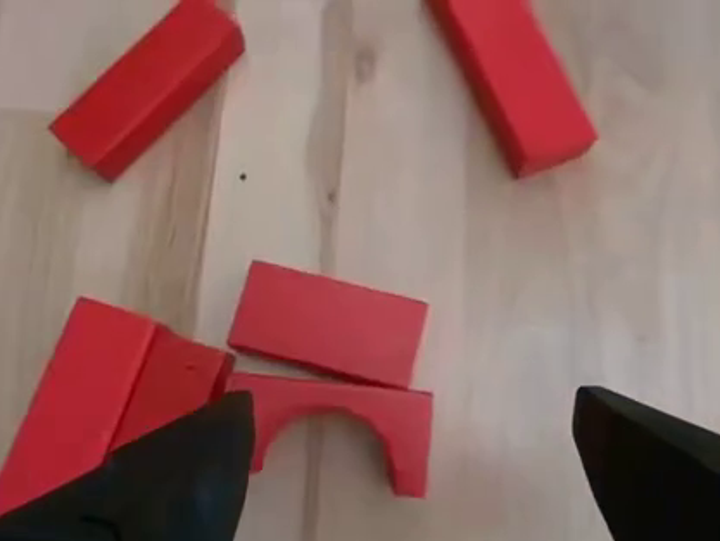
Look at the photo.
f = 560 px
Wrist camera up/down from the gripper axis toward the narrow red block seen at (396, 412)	Down.
